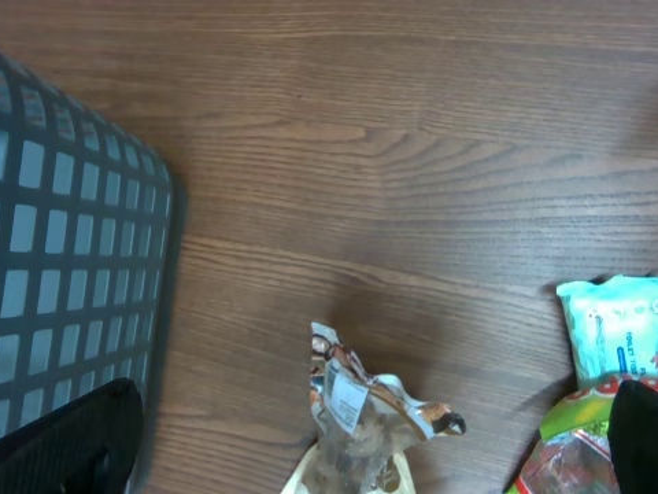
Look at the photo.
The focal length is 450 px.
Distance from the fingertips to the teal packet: 11.6in.
